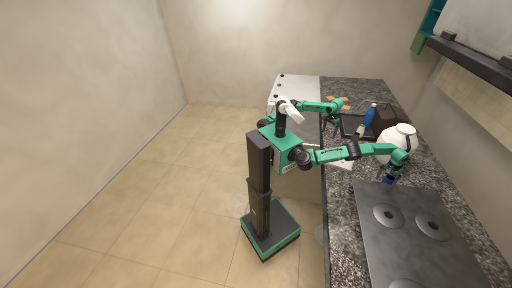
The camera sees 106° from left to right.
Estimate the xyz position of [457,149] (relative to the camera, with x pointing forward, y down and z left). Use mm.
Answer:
(2232, 63, -2314)

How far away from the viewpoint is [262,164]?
1.10 meters

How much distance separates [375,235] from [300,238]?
102.5cm

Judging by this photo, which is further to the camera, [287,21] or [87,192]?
[287,21]

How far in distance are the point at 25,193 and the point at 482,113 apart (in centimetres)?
419.5

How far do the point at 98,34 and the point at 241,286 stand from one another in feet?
9.84

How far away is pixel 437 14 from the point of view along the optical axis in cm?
201.3

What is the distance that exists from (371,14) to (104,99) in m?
3.55

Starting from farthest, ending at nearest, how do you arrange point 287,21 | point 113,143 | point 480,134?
point 287,21
point 113,143
point 480,134

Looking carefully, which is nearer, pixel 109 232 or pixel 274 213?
pixel 274 213

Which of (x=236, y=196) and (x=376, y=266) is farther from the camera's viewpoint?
(x=236, y=196)

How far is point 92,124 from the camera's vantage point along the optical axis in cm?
225.0

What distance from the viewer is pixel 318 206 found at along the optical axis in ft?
7.13

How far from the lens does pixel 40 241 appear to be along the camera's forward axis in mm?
1897

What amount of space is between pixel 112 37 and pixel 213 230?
2.57m

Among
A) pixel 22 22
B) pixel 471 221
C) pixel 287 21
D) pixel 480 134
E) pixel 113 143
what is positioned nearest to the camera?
pixel 471 221

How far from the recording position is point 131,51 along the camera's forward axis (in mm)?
2642

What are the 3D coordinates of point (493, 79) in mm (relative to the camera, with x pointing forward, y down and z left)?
(431, -143, -527)

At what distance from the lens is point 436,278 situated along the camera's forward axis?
0.86 meters

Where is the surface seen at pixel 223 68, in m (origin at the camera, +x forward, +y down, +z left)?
(3.466, -1.346, 0.580)

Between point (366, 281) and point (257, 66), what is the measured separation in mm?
3150

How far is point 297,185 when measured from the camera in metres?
2.06

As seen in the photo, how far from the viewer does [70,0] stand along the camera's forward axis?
6.244 ft
